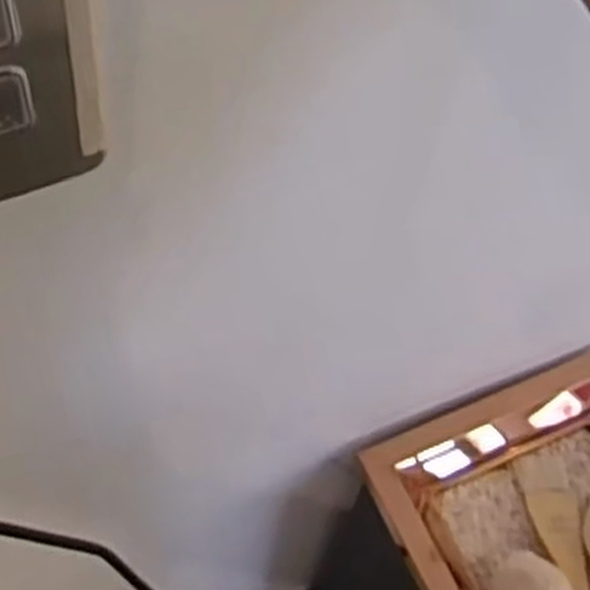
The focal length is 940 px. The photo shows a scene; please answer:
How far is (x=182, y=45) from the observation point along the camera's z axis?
375 millimetres

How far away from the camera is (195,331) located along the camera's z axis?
0.632 meters

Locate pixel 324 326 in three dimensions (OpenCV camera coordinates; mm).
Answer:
(21, 22, 738)

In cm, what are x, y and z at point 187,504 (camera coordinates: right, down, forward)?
(-9.7, 18.2, 85.6)

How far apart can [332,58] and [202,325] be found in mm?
256

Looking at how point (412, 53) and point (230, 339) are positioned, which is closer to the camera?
point (412, 53)

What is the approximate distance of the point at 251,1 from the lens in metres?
0.373

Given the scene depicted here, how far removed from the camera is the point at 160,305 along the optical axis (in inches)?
22.37

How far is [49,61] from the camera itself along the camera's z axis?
0.329m

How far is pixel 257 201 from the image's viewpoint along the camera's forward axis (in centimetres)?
52.1

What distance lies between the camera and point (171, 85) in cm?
39.2

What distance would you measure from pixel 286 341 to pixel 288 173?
0.762 ft

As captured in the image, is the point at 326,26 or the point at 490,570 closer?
the point at 326,26

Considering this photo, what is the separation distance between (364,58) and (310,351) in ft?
1.225

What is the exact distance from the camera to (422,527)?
93.8 centimetres

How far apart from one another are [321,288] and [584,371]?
509mm

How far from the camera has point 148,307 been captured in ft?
1.846

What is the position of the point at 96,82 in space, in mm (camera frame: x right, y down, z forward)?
(-77, -82, 351)

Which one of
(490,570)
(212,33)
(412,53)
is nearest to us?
(212,33)

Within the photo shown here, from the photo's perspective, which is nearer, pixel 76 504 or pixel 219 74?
pixel 219 74

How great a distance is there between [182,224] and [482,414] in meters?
0.631

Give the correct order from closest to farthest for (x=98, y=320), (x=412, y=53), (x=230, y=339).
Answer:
(x=412, y=53) → (x=98, y=320) → (x=230, y=339)

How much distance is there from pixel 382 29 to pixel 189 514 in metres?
0.589
